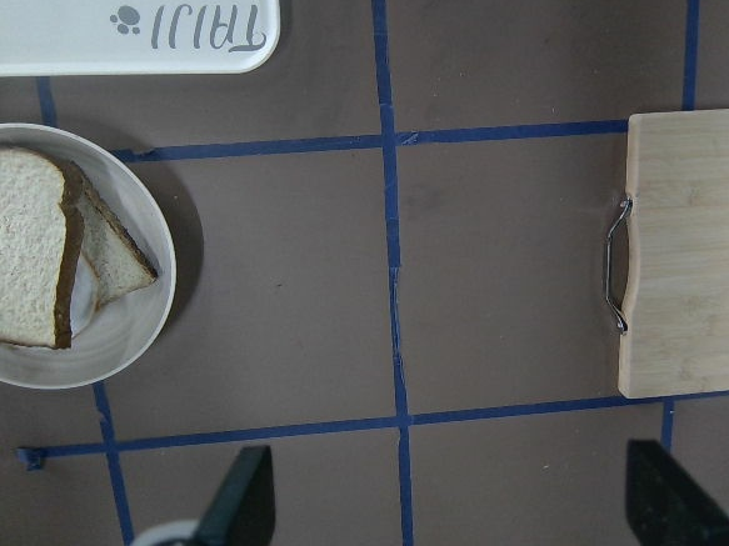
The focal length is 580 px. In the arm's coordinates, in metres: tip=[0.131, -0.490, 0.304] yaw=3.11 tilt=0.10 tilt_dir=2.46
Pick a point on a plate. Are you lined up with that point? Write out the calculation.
Plate: at (115, 336)
Where the gripper would land: (388, 254)
Error right in the picture ≈ -0.212 m
Error up in the picture ≈ -0.057 m
Picture right, in the arm's axes = (cos(yaw), sin(yaw)) = (cos(3.11), sin(3.11)) = (-1.000, 0.032)
Picture up, in the arm's axes = (-sin(yaw), cos(yaw)) = (-0.032, -1.000)
Move = error right × picture right + error up × picture up = -0.212 × (-1.000, 0.032) + (-0.057) × (-0.032, -1.000) = (0.214, 0.050) m
New position = tip + move = (0.131, -0.490) + (0.214, 0.050) = (0.345, -0.440) m
Length of the move = √(0.214² + 0.050²) = 0.220 m
Lined up (within 0.02 m)? 0.220 ≥ 0.02, so no
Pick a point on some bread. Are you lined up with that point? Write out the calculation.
Bread: at (40, 189)
Where the gripper would land: (388, 254)
Error right in the picture ≈ -0.238 m
Error up in the picture ≈ 0.061 m
Picture right, in the arm's axes = (cos(yaw), sin(yaw)) = (cos(3.11), sin(3.11)) = (-1.000, 0.032)
Picture up, in the arm's axes = (-sin(yaw), cos(yaw)) = (-0.032, -1.000)
Move = error right × picture right + error up × picture up = -0.238 × (-1.000, 0.032) + 0.061 × (-0.032, -1.000) = (0.236, -0.069) m
New position = tip + move = (0.131, -0.490) + (0.236, -0.069) = (0.367, -0.559) m
Length of the move = √(0.236² + (-0.069)²) = 0.246 m
Lined up (within 0.02 m)? 0.246 ≥ 0.02, so no
